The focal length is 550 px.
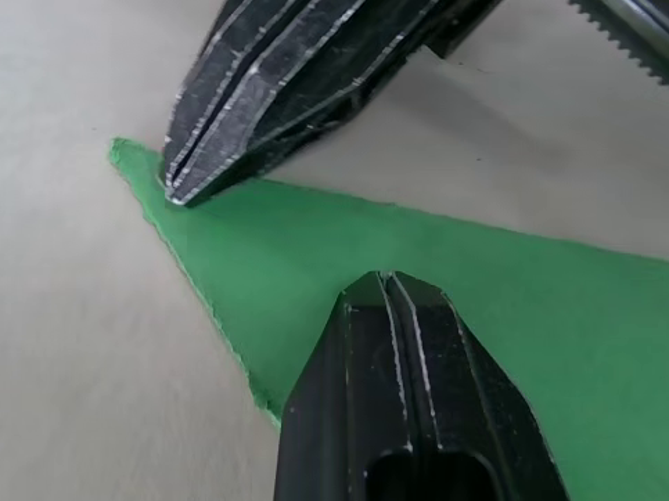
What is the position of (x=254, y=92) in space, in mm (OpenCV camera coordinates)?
(-14, -27, 94)

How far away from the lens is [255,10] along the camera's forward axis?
0.095m

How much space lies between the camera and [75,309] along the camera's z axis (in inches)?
4.09

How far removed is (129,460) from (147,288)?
3.2 cm

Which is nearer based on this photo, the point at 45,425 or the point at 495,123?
the point at 45,425

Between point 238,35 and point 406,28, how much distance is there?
29 mm

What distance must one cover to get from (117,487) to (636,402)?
0.093 meters

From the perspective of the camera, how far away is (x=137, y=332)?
0.335 feet

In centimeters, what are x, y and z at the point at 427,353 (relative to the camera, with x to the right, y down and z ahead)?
(1.1, 1.3, 6.7)

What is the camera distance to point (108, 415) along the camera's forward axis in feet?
0.310

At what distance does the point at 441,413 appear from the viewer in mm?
61

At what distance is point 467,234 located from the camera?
11.9 cm

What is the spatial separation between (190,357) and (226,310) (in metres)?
0.011

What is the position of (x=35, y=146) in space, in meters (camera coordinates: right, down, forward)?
(-0.067, -0.023, 0.122)

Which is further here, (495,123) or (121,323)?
(495,123)

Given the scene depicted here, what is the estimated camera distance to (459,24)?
0.384 feet

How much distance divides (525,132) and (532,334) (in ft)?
0.199

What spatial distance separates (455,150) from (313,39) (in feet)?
0.180

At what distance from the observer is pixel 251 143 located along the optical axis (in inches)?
3.86

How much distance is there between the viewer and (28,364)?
9.8 centimetres
